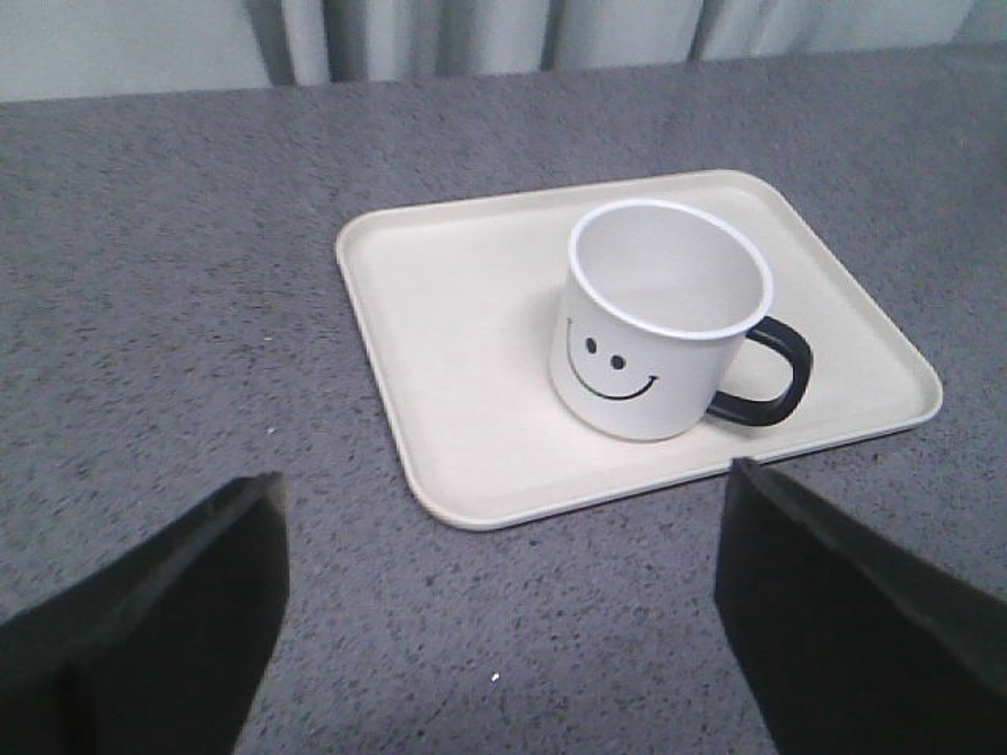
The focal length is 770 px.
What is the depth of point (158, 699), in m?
0.076
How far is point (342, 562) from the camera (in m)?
0.328
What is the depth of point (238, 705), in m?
0.094
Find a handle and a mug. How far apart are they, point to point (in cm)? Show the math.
Handle: at (749, 412), depth: about 37.8 cm
Mug: at (669, 290), depth: about 40.4 cm
Offset in the image plane: about 7.0 cm
Depth offset = 40.4 - 37.8 = 2.6 cm
Total distance = sqrt(offset in the image plane^2 + depth offset^2) = sqrt(7.0^2 + 2.6^2) = 7.5 cm
